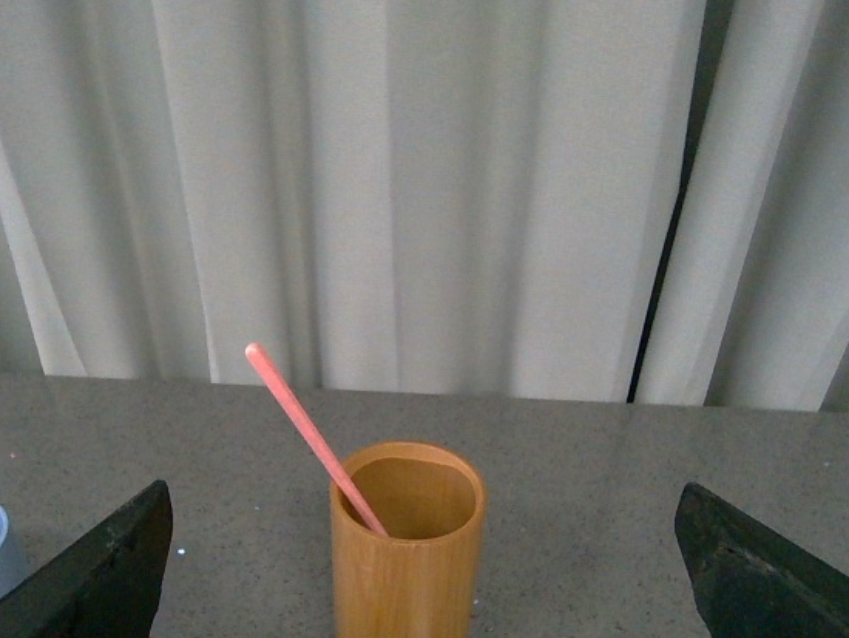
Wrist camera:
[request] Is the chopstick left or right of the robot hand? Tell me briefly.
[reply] Left, as far as I can tell.
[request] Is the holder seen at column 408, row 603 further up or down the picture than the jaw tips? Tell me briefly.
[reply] The holder seen at column 408, row 603 is further down in the picture.
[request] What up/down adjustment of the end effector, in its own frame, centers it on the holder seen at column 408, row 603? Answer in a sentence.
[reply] Move 190 millimeters down.
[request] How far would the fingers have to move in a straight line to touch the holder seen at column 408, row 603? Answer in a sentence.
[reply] I estimate 232 millimeters.
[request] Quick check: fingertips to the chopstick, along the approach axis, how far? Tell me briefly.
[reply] Roughly 172 millimeters ahead of the tips.
